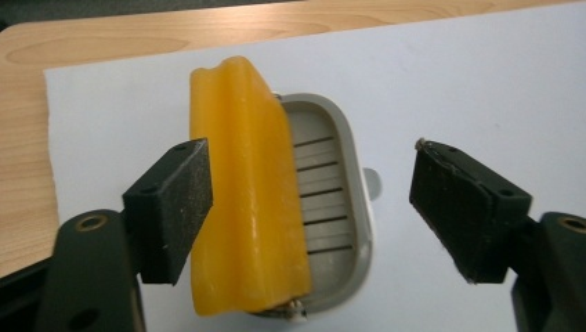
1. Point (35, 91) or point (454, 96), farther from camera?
Point (454, 96)
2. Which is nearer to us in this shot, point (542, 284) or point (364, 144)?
Point (542, 284)
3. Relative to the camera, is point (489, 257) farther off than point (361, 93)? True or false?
False
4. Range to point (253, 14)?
27.7 cm
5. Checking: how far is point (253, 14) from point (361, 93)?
12.4 cm
